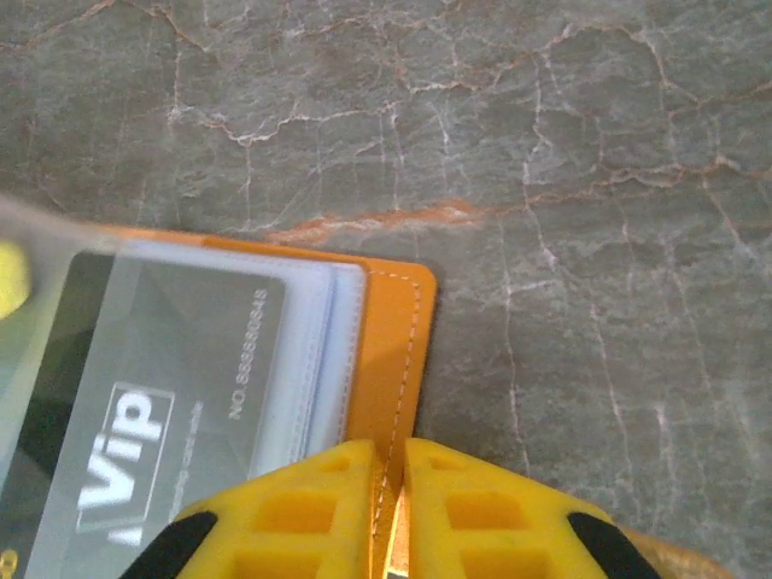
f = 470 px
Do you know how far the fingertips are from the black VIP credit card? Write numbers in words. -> five centimetres
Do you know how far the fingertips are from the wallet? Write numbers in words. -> four centimetres
